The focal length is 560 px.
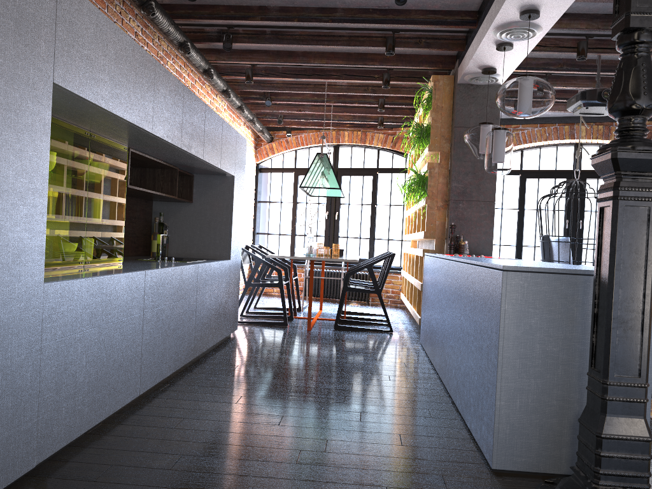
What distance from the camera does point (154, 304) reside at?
311 centimetres

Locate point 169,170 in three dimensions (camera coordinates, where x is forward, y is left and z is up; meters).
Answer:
(4.36, 1.21, 0.60)

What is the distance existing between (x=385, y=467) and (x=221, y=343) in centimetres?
270

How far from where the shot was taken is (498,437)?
7.49ft

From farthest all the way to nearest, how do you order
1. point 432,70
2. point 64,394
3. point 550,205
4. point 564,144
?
point 550,205 > point 564,144 > point 432,70 > point 64,394

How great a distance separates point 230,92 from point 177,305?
11.4 feet

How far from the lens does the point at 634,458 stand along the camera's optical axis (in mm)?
1908

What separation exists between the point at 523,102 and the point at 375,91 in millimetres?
3190

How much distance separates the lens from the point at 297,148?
29.5ft

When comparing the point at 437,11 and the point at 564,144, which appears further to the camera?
the point at 564,144

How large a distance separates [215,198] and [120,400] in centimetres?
242

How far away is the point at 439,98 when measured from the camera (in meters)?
5.36

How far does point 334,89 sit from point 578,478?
17.1ft

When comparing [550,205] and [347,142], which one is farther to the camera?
[550,205]

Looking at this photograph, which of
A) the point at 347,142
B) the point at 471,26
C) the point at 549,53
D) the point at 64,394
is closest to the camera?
the point at 64,394

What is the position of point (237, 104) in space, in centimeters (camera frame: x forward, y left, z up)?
(670, 105, 170)

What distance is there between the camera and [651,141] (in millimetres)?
1940

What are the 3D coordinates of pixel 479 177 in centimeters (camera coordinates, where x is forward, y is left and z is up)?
(518, -141, 64)

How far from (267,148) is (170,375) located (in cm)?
606

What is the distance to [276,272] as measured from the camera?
29.9 ft

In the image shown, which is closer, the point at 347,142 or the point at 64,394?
the point at 64,394

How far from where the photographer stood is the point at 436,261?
14.3 feet

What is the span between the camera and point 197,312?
392 centimetres
